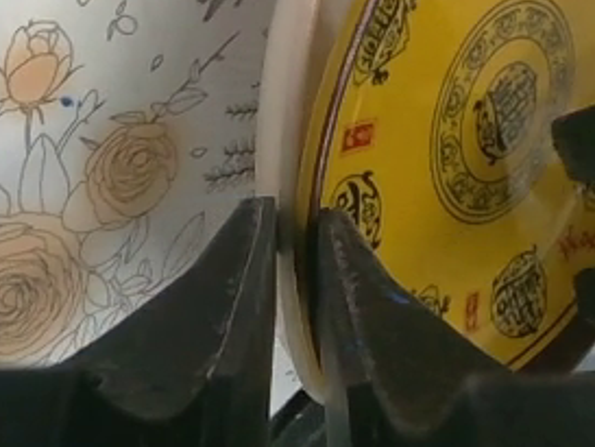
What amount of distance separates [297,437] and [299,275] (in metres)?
0.178

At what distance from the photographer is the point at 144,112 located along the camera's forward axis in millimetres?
211

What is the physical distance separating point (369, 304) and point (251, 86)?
0.466 ft

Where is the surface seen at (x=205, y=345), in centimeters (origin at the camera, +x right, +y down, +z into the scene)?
(-0.9, 1.2, 8.7)

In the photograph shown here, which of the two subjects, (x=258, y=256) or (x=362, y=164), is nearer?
(x=258, y=256)

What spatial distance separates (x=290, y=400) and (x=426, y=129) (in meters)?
0.150

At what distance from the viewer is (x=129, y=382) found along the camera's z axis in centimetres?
7.5

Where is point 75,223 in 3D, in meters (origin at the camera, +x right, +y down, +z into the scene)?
(-0.054, 0.000, 0.211)

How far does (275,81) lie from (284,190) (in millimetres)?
19

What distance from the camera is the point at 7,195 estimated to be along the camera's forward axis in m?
0.196

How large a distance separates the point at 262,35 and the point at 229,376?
6.33 inches

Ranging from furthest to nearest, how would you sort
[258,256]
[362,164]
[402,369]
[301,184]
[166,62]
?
[166,62] > [362,164] > [301,184] > [258,256] > [402,369]

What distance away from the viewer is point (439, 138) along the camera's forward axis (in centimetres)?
18.3

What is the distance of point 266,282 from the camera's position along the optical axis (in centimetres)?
11.7

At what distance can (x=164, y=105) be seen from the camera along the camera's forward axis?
0.704 ft

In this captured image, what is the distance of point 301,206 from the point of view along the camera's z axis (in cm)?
14.4

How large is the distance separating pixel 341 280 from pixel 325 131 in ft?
0.132

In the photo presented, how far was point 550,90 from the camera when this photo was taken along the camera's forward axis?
207mm

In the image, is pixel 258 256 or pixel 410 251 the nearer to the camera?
pixel 258 256

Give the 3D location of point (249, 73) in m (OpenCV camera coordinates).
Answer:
(-0.013, -0.041, 0.229)

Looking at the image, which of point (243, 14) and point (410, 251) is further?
point (243, 14)

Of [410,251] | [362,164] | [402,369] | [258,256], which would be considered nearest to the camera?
[402,369]

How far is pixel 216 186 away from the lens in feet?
0.776
